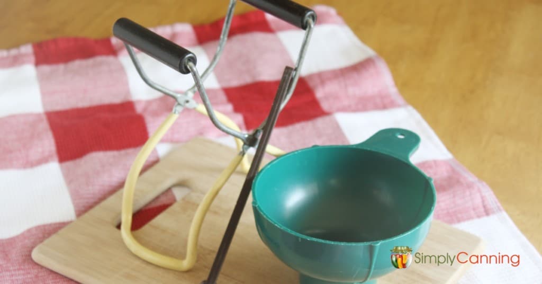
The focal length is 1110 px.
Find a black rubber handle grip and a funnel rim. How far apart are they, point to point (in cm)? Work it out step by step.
Black rubber handle grip: at (154, 45), depth ≈ 82.5 cm
Funnel rim: at (342, 243), depth ≈ 79.4 cm
Difference across the image ≈ 19.9 cm
Depth difference = 82.5 - 79.4 = 3.1 cm
Straight-line distance = sqrt(difference across the image^2 + depth difference^2) = sqrt(19.9^2 + 3.1^2) = 20.1 cm
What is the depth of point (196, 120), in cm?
117.1
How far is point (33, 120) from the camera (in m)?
1.166
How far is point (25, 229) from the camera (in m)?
0.999
